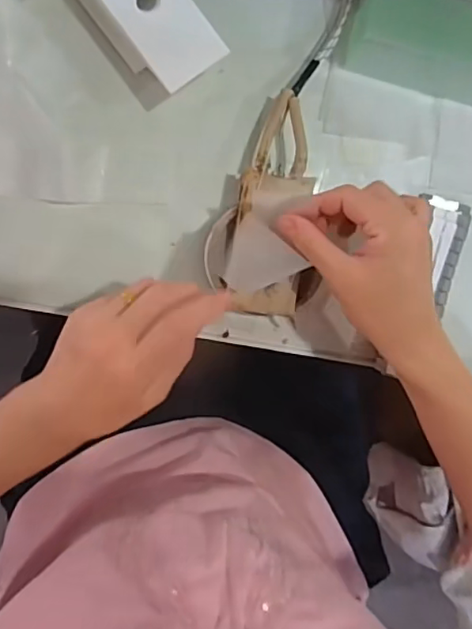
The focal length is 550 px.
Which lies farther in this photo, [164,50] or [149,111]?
[149,111]

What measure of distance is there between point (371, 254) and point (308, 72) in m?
0.163

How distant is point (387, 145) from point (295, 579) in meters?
0.311

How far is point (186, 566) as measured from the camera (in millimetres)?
314

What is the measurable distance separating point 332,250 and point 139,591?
214mm

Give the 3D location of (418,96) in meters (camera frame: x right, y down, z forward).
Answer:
(0.149, -0.179, 0.427)

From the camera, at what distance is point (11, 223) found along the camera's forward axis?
1.307ft

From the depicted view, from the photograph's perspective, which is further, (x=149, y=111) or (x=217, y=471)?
(x=217, y=471)

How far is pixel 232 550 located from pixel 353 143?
300 mm

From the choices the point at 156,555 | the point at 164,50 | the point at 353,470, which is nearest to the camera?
the point at 156,555

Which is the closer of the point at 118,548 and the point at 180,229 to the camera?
the point at 118,548

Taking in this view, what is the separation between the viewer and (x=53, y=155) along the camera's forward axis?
15.31 inches

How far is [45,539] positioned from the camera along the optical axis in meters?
0.440

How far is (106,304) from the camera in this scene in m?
0.341

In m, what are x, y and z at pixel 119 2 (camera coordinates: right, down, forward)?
(-0.081, -0.218, 0.349)

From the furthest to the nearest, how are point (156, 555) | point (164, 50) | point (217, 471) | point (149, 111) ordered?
point (217, 471) > point (149, 111) > point (164, 50) > point (156, 555)

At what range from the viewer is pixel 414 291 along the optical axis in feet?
1.110

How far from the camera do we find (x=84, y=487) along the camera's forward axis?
1.534 feet

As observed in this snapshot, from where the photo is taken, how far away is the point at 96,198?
39.6cm

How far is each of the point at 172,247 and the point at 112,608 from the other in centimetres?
23.4

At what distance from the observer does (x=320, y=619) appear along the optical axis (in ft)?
1.036

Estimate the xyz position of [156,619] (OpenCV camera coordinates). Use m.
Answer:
(-0.038, 0.139, 0.282)

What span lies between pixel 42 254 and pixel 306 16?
28.1 centimetres
